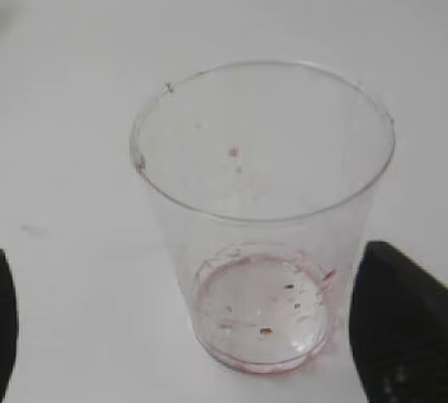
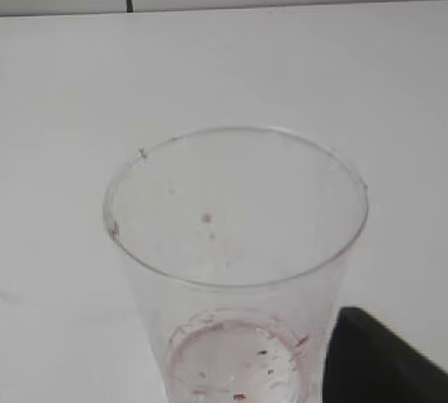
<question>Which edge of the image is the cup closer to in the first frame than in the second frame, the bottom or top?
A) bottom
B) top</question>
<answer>B</answer>
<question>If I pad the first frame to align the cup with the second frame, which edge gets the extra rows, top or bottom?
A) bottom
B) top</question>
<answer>B</answer>
